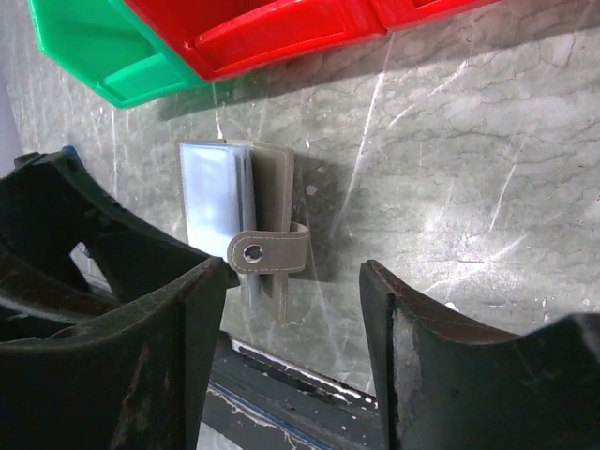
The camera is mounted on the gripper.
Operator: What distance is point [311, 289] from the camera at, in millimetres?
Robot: The camera is 252 mm from point [311, 289].
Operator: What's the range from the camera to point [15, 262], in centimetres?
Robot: Close to 14 cm.
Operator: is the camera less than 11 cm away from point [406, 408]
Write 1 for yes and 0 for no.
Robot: 1
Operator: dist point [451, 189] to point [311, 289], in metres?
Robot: 0.12 m or so.
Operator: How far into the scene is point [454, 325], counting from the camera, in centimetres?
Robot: Around 8 cm.
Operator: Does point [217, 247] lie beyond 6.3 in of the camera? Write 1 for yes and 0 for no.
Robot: 1
